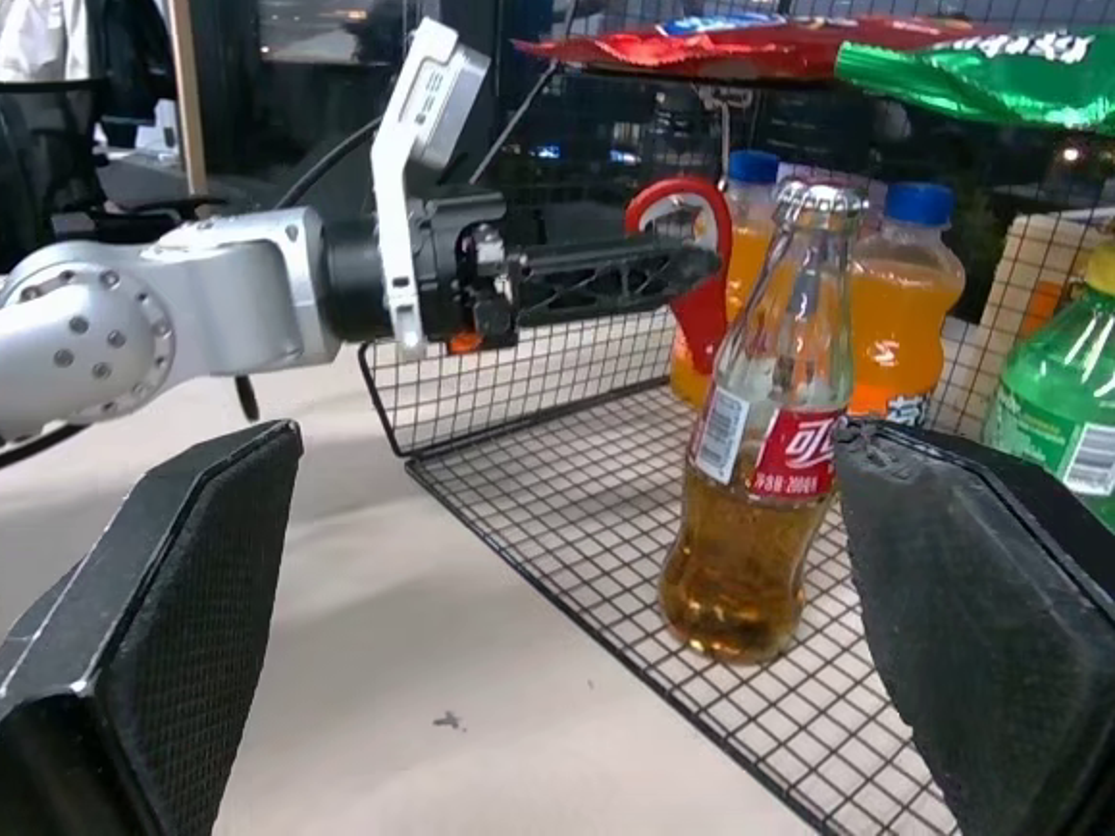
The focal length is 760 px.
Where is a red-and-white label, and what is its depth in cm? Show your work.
Location: (796, 455)
Endpoints: (788, 498), (798, 410)
Span in the image = sqrt((798 - 788)^2 + (498 - 410)^2) = 89 px
Real span: about 3.1 cm
Distance = focal length * real span / span in the image = 760 * 3.1 / 89 = 26.5 cm
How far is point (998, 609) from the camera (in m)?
0.067
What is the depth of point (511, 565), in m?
0.337
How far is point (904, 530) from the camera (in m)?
0.082
